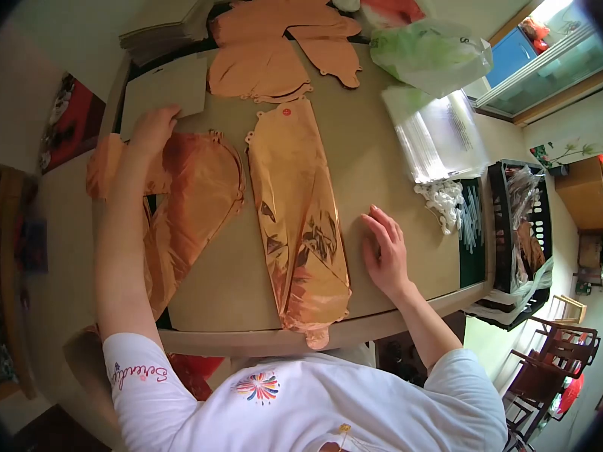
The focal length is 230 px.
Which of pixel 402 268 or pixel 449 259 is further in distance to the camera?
pixel 449 259

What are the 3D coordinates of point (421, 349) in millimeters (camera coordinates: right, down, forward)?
(226, 232, 347)

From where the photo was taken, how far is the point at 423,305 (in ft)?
1.136

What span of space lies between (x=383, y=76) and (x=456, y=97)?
20.2 cm

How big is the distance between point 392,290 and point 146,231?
1.467 ft

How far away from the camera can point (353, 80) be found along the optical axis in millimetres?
401

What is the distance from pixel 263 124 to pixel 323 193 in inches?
6.45

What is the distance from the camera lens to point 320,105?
395 mm

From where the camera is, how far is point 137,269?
9.86 inches

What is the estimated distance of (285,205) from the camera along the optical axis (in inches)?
14.87

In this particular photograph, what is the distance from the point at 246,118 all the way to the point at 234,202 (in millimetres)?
156

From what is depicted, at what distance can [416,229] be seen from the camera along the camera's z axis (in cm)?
41.4

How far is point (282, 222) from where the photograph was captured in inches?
14.90

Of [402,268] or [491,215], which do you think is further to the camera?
[491,215]

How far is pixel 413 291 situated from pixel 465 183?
29.1cm

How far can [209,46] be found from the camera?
0.384m

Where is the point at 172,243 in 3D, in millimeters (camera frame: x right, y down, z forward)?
(-229, 31, 367)

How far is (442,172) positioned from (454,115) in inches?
6.51

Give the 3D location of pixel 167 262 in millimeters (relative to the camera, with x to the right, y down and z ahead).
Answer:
(-240, 67, 363)

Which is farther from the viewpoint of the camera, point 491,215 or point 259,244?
point 491,215

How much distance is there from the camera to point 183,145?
1.222ft
